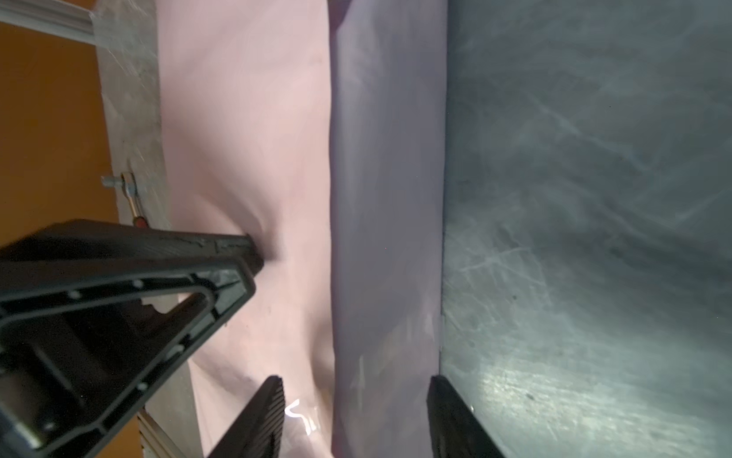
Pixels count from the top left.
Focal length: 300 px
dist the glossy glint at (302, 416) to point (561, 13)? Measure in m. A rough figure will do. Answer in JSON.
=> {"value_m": 0.17}
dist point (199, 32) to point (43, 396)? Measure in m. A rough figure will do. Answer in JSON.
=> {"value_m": 0.13}
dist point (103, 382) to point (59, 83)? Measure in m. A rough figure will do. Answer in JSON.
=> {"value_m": 0.69}
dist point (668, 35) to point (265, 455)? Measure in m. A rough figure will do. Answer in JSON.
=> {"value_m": 0.17}
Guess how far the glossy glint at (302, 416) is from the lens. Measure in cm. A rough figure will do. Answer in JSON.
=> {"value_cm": 11}
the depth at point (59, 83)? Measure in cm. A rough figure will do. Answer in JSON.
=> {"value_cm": 51}
